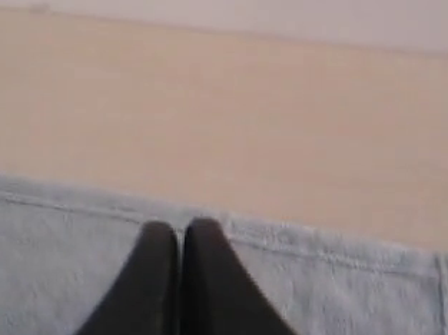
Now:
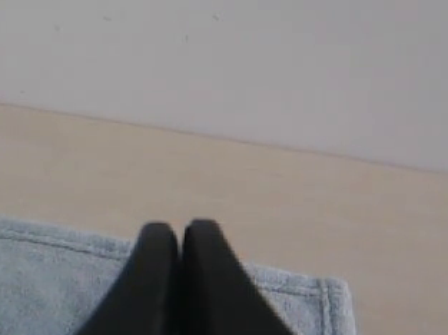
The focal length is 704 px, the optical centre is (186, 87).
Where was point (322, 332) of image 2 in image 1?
[442, 332]
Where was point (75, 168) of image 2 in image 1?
[163, 109]
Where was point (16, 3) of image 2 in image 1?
out of view
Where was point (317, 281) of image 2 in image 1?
[435, 258]
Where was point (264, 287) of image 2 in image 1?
[373, 269]
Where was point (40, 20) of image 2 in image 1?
out of view
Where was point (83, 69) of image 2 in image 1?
out of view
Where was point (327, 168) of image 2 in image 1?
[445, 84]
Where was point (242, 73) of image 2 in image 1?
out of view
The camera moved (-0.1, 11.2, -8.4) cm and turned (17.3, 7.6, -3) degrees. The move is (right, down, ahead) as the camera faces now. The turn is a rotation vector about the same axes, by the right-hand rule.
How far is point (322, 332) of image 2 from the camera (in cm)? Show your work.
Same point in image 1: (442, 332)
Lens distortion: small
Corrected for the turn = (442, 332) rotated by (-17.3, -7.6, 3) degrees = (354, 604)
Disparity in y = 604 - 332 = 272 px
Pixels from centre = 604 - 87 = 517 px
Depth = (focal length * move down - pixels from centre * move ahead) / disparity = (704 * 11.2 - 517 * (-8.4)) / 272 = (7884.8 - (-4342.8)) / 272 = 12227.6 / 272 = 45.0 cm
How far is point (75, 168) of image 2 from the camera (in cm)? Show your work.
Same point in image 1: (163, 109)
Lens distortion: small
Corrected for the turn = (163, 109) rotated by (-17.3, -7.6, 3) degrees = (57, 329)
Disparity in y = 329 - 168 = 161 px
Pixels from centre = 329 - 87 = 242 px
Depth = (focal length * move down - pixels from centre * move ahead) / disparity = (704 * 11.2 - 242 * (-8.4)) / 161 = (7884.8 - (-2032.8)) / 161 = 9917.6 / 161 = 61.6 cm
